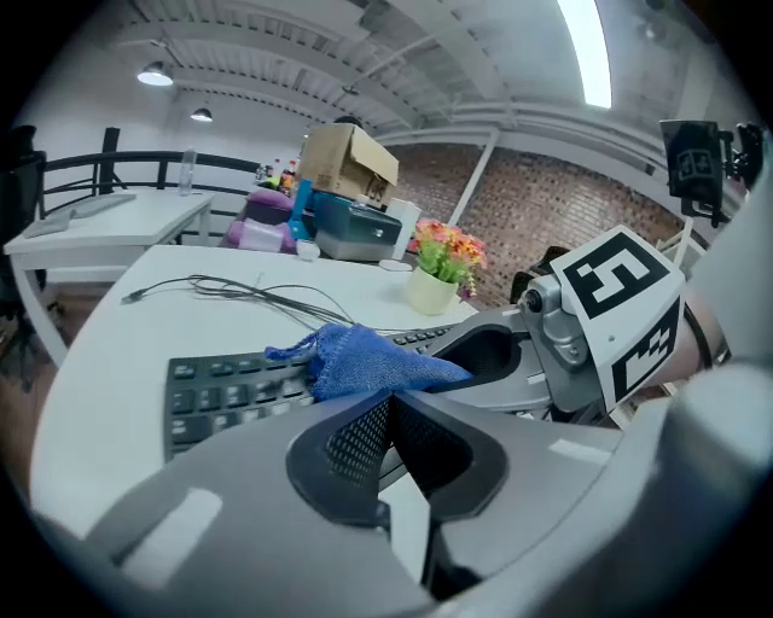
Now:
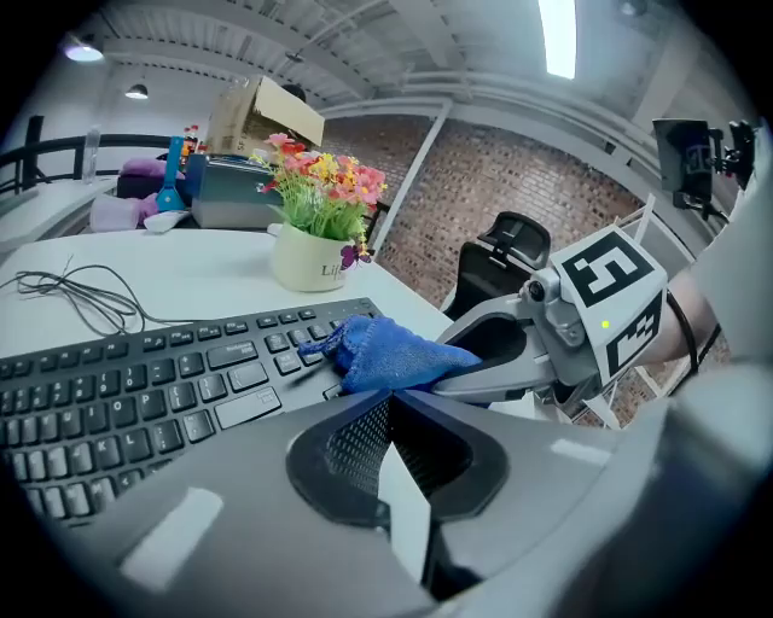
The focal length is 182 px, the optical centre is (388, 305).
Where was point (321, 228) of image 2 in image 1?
[447, 276]
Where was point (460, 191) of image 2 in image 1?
[510, 218]
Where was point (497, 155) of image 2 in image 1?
[543, 182]
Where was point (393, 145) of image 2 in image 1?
[444, 173]
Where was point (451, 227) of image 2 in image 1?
[501, 252]
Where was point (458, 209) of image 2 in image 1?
[508, 235]
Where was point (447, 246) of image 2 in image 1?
[497, 271]
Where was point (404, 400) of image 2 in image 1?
on the gripper
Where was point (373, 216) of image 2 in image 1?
hidden
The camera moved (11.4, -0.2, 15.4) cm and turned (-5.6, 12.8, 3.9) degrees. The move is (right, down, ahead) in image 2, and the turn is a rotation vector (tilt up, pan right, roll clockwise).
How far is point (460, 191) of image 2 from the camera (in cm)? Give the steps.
Same point in image 1: (510, 218)
Lens distortion: too large to triangulate
Depth by eye ~ 173.4 cm
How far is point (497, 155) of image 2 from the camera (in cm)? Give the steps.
Same point in image 1: (543, 182)
Lens distortion: too large to triangulate
Depth by eye ~ 142.8 cm
